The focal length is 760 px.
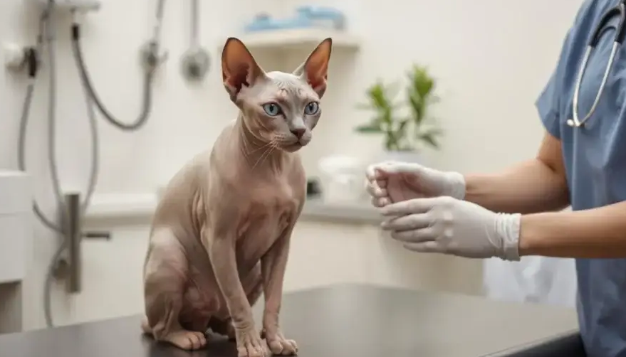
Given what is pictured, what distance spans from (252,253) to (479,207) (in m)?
0.33

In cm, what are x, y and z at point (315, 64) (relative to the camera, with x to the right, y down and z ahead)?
(0, -14, 97)

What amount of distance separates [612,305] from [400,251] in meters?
1.18

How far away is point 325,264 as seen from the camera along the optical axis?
2.42 metres

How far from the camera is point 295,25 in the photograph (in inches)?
98.6

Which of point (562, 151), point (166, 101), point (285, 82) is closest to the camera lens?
point (285, 82)

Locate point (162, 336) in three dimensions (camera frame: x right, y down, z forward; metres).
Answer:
(-0.21, 0.23, 1.08)

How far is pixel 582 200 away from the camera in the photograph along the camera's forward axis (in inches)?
44.3

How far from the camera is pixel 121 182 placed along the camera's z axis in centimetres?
233

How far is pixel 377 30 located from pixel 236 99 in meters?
1.69

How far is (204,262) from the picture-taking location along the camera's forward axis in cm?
105

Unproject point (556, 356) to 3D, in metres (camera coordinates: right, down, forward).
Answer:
(0.36, 0.26, 1.13)

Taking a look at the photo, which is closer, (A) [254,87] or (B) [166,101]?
(A) [254,87]

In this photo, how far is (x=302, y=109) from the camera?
0.92 meters

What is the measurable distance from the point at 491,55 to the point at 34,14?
1.32m

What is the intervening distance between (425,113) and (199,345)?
1502mm

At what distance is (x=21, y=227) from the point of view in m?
1.83

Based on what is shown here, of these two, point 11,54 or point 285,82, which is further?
point 11,54

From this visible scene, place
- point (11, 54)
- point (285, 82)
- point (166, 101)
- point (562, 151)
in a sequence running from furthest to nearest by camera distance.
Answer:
point (166, 101) → point (11, 54) → point (562, 151) → point (285, 82)

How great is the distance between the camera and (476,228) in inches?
41.9

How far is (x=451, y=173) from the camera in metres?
1.30

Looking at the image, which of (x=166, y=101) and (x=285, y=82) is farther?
(x=166, y=101)

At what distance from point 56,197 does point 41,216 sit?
0.07 meters
